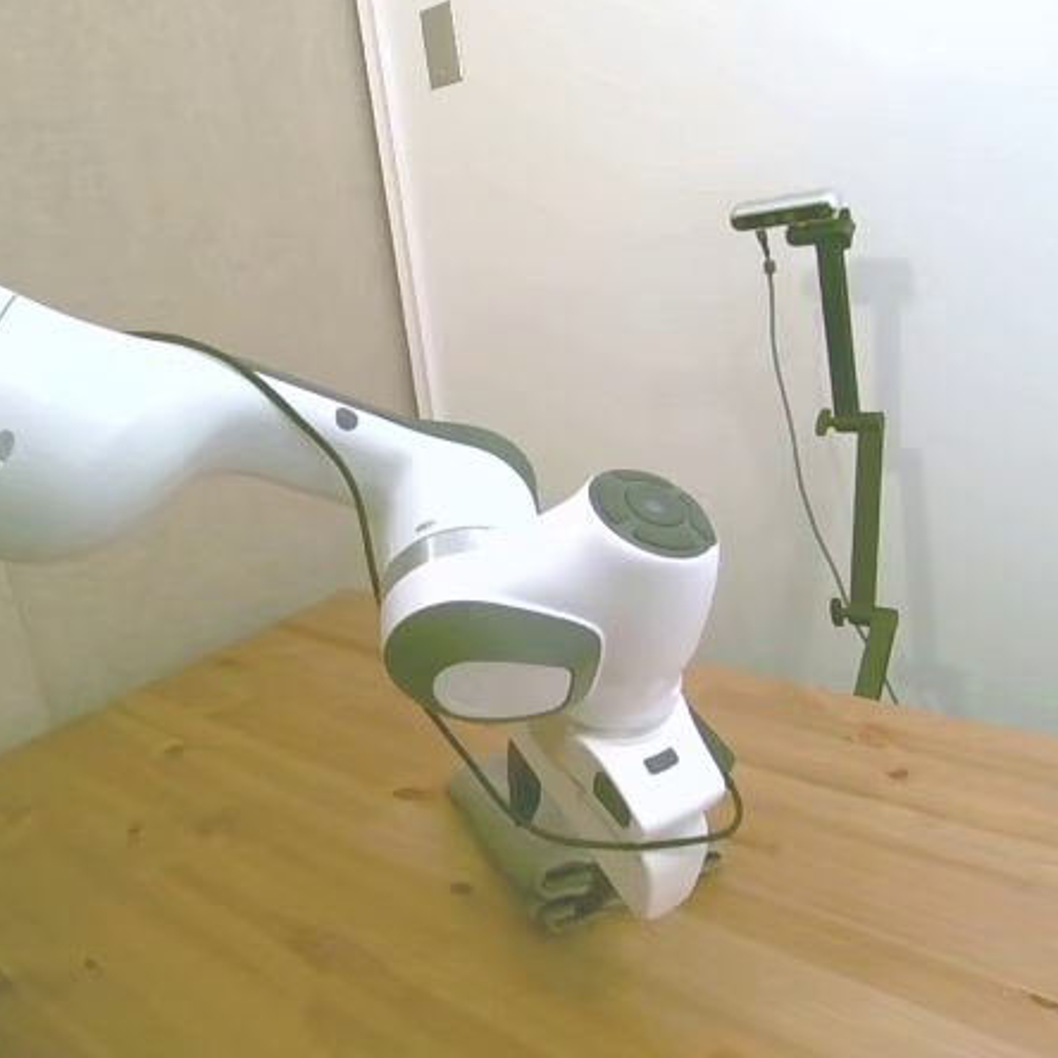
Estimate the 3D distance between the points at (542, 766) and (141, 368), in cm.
37.4
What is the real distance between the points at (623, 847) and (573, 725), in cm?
9.2
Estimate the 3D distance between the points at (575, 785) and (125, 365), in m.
0.373
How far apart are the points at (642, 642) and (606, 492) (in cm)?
7.9
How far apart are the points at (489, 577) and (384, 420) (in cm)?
12.7
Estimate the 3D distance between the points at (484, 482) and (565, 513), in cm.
6.7
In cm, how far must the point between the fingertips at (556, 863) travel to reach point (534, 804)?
4.4
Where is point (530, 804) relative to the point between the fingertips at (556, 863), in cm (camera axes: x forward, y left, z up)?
1.3, 1.9, 4.0
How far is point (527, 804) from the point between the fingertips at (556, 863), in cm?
4.6
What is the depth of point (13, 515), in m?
0.366
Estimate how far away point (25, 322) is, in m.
0.372
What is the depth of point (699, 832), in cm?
53.7
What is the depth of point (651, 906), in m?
0.544
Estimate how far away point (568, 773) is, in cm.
59.7
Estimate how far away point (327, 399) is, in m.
0.517
